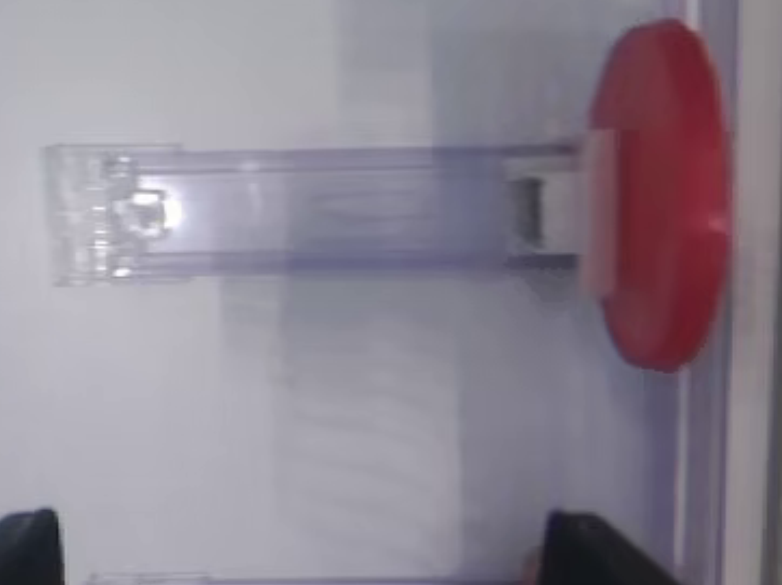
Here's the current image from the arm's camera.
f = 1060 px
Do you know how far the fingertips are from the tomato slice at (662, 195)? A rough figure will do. 0.14 m
